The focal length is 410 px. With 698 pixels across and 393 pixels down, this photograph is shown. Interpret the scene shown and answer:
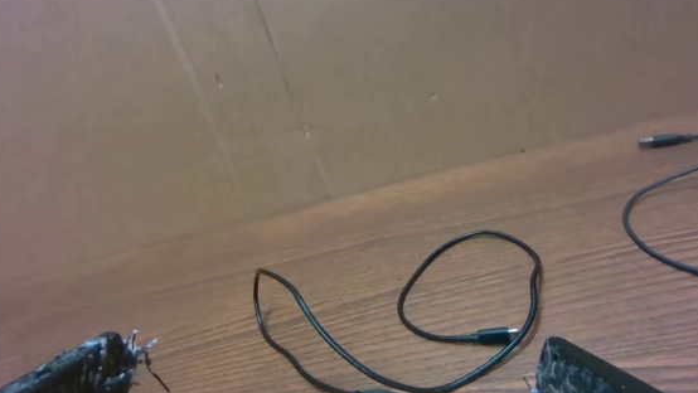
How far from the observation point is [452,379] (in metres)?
0.293

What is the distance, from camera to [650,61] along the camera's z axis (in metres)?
0.524

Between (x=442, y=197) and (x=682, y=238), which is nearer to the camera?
(x=682, y=238)

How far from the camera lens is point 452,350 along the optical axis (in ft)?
1.039

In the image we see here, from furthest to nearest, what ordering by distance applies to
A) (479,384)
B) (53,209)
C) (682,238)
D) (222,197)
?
(53,209), (222,197), (682,238), (479,384)

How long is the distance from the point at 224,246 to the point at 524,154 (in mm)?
465

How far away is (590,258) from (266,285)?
0.342m

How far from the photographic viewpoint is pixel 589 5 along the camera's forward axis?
0.508 metres

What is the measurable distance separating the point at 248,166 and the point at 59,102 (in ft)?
1.068

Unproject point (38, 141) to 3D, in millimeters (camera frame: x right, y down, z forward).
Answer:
(-534, -94, 688)

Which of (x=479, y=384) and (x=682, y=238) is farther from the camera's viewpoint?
(x=682, y=238)

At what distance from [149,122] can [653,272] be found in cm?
67.0

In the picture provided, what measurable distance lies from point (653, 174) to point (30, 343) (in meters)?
0.810

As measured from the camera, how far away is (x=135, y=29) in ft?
1.931

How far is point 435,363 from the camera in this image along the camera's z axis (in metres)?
0.311

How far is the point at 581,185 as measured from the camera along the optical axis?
0.462 metres

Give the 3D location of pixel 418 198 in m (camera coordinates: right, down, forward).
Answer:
(0.095, 0.003, 0.561)

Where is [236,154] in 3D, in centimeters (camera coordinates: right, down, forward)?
(-18.0, -6.7, 65.0)

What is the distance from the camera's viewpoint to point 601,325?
29.4 centimetres

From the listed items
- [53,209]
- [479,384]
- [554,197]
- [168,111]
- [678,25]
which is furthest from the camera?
[53,209]

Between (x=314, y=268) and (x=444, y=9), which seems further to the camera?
(x=444, y=9)

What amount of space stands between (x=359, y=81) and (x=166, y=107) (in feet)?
0.998

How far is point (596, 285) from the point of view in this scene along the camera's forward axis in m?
0.329
